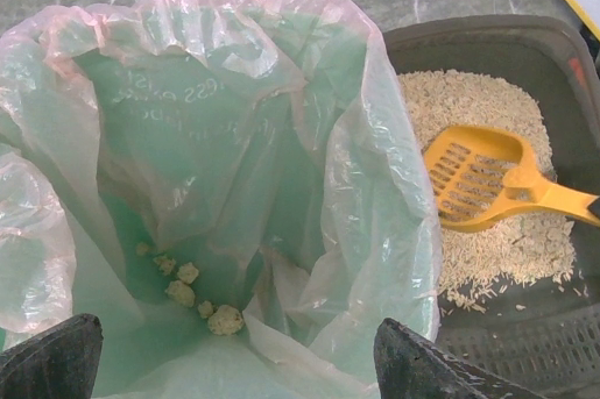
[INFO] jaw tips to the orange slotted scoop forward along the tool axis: 255 mm
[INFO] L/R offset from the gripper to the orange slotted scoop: Right: 212 mm
